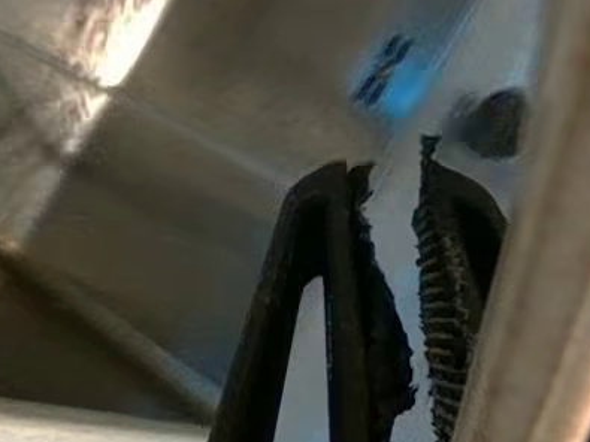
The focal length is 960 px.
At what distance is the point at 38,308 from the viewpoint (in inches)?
24.86

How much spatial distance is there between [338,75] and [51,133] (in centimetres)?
19.7

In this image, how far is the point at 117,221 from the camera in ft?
2.157

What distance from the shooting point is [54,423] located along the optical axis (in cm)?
40.0

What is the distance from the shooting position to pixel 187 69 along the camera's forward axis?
26.34 inches

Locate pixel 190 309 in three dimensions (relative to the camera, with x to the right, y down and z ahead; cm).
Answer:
(-6.9, 5.8, 63.0)

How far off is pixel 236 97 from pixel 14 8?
0.159 m

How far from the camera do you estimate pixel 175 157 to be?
0.657 metres

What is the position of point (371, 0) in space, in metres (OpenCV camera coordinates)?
(0.051, -0.149, 0.647)

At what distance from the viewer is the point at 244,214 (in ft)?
2.087

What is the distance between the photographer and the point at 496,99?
2.018 feet

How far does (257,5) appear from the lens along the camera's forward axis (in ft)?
2.186

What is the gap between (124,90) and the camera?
0.677 meters

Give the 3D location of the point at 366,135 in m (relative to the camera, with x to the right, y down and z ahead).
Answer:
(0.046, -0.056, 0.628)

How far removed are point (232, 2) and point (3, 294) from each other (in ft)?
0.831
